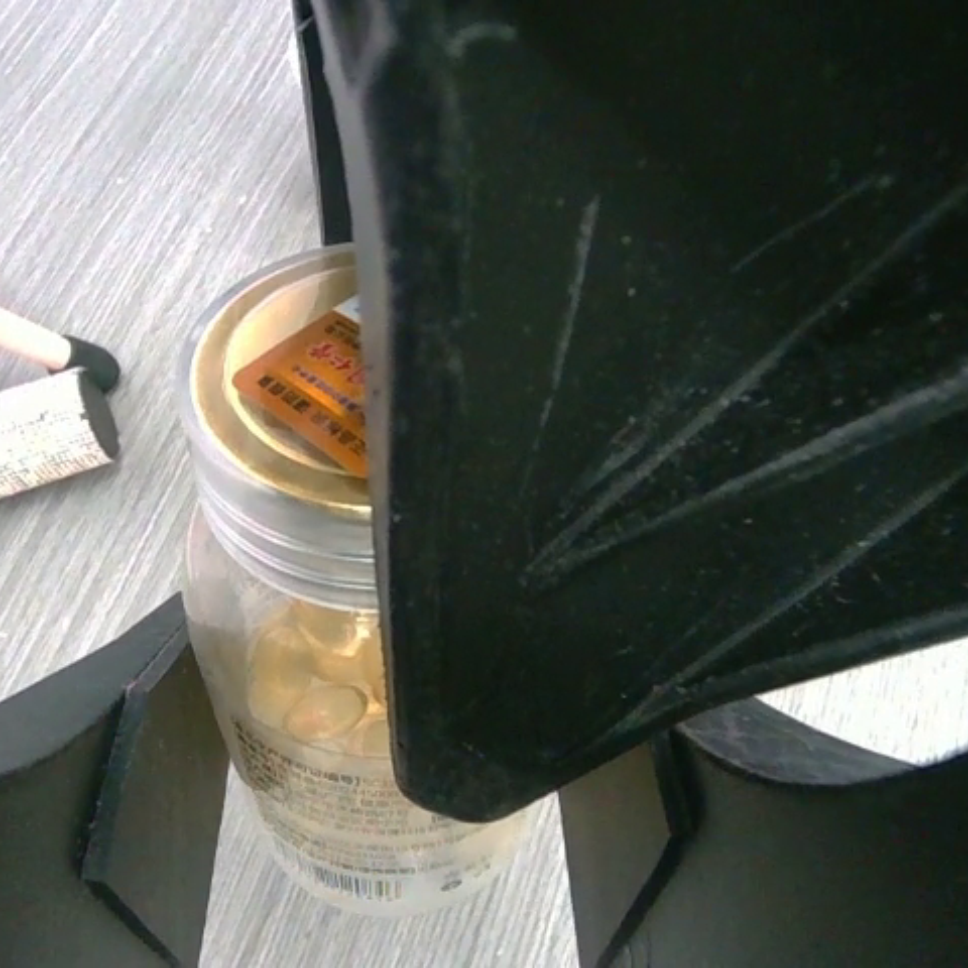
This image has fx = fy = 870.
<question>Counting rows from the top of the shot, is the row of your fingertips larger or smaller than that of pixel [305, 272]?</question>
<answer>Larger</answer>
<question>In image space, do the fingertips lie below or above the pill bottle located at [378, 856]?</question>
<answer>Above</answer>
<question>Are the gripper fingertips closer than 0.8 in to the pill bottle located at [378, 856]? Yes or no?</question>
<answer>No</answer>
